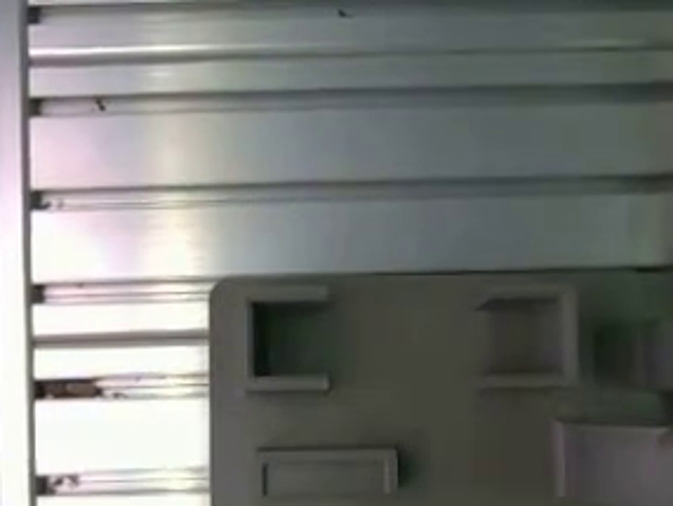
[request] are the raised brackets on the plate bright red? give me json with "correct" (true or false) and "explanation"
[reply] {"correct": false, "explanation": "the raised brackets are grey, not bright red"}
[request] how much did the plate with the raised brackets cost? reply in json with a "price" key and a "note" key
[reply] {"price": null, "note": "can't tell the cost from a photo"}
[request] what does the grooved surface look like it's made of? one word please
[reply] metal
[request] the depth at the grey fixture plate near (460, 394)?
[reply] Somewhere near 38.0 cm.
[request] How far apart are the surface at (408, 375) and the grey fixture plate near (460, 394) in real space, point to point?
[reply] About 2.3 cm apart.
